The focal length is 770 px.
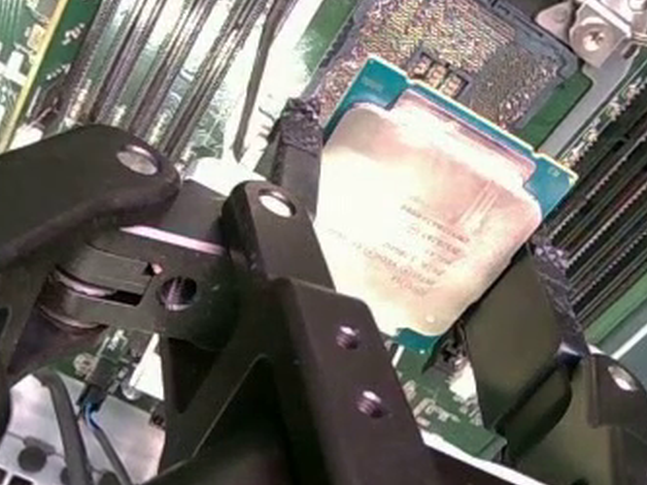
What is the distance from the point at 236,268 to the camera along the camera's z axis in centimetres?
10.3

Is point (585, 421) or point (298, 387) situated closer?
point (298, 387)

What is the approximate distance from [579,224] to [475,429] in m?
0.086

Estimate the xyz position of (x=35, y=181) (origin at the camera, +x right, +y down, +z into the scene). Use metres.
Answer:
(-0.034, -0.007, 0.092)

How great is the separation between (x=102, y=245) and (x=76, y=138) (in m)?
0.016

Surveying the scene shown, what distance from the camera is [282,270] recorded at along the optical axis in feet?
0.314

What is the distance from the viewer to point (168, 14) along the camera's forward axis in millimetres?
184

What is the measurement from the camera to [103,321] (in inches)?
4.05

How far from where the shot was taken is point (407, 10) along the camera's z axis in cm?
17.8

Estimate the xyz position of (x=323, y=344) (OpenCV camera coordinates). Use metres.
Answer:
(0.000, 0.011, 0.081)

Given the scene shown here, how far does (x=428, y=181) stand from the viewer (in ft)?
0.458

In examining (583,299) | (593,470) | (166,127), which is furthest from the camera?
(583,299)

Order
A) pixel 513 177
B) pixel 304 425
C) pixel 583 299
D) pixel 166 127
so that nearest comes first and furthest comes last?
pixel 304 425 → pixel 513 177 → pixel 166 127 → pixel 583 299

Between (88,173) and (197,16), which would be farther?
(197,16)

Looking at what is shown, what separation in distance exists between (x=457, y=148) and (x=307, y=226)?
0.042 meters

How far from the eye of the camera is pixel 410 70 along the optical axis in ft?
0.609

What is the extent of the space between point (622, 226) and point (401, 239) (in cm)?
8.7

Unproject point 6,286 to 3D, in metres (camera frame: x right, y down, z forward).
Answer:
(-0.033, 0.005, 0.082)

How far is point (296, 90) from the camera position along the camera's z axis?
19.2 centimetres

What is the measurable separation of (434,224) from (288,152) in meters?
0.032

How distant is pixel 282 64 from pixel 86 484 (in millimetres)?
130

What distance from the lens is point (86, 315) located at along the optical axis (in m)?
0.101
